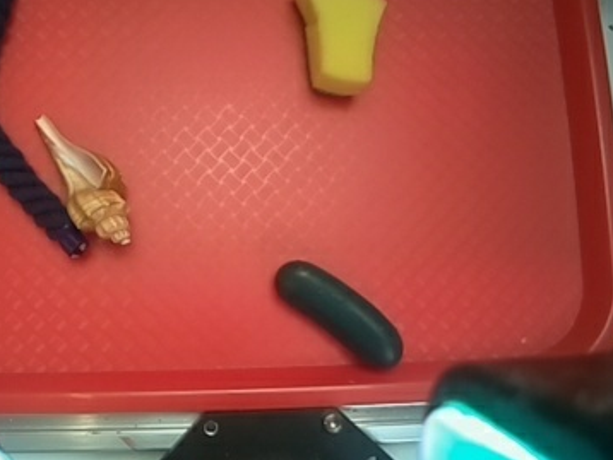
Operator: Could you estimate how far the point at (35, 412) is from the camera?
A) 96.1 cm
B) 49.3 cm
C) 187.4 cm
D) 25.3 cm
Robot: D) 25.3 cm
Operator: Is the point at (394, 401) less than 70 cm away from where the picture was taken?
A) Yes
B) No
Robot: A) Yes
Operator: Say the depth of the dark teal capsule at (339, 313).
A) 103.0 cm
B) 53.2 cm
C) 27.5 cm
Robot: C) 27.5 cm
